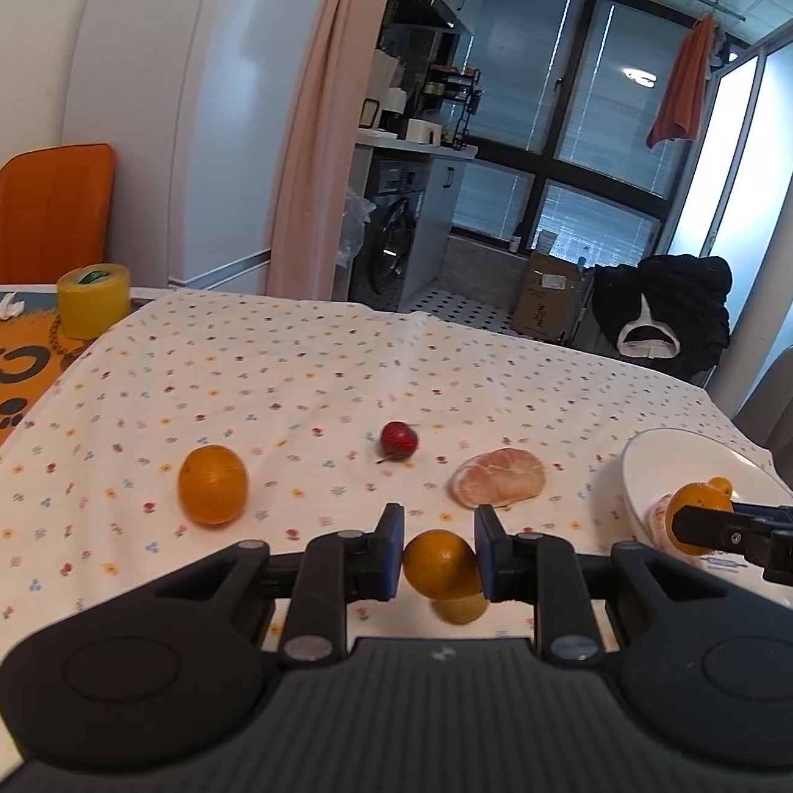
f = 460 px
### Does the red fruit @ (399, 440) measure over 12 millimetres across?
Yes.

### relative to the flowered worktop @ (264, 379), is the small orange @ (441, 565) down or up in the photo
Down.

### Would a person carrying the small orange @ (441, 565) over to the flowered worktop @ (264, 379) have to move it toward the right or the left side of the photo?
Left.

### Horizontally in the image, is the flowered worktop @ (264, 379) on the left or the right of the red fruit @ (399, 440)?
Left.

